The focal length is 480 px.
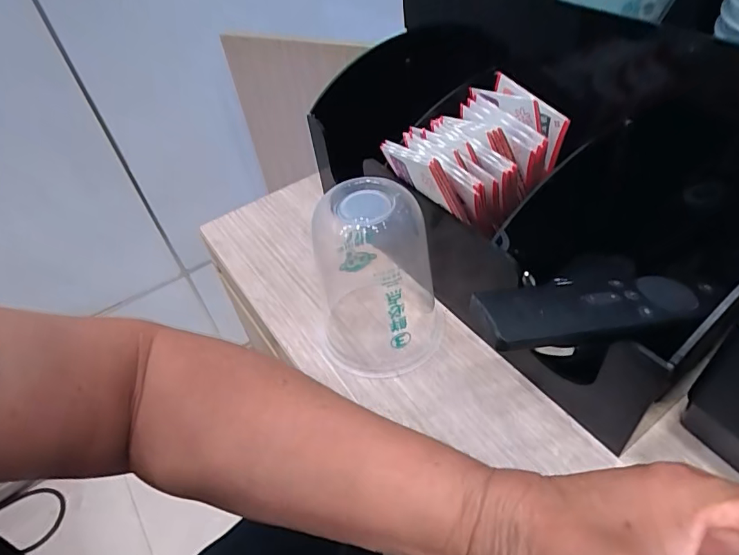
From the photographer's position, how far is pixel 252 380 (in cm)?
25.1

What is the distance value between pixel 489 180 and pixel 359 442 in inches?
6.12

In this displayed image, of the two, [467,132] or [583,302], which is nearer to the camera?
[583,302]

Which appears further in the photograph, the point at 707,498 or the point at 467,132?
the point at 467,132

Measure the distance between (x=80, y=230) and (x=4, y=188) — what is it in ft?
0.695

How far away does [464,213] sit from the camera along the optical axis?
11.73 inches

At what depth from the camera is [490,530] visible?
186mm

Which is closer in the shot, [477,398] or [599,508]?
[599,508]

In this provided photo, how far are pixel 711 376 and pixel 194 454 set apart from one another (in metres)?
0.252

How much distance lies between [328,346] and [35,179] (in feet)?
4.495

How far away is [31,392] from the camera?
204 mm

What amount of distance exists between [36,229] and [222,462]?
1.518 m

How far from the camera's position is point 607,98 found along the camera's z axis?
0.970ft

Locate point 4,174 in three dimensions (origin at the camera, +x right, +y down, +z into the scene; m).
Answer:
(-0.994, -0.281, 1.326)

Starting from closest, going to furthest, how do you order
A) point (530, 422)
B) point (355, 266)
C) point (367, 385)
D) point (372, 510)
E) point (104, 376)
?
point (372, 510) → point (104, 376) → point (530, 422) → point (367, 385) → point (355, 266)

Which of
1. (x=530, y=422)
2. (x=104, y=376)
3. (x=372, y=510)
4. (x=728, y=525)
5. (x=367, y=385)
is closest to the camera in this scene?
(x=728, y=525)

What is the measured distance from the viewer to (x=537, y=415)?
0.281 meters

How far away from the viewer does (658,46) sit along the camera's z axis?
33.1 centimetres

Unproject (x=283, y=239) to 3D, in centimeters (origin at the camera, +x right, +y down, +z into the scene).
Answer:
(-7.5, -3.3, 42.1)

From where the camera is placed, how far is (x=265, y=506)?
0.768 ft

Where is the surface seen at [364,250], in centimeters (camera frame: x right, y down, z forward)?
(-0.3, -1.8, 33.1)

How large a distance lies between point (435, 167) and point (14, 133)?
4.602 ft

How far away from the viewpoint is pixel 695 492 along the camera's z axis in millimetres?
166
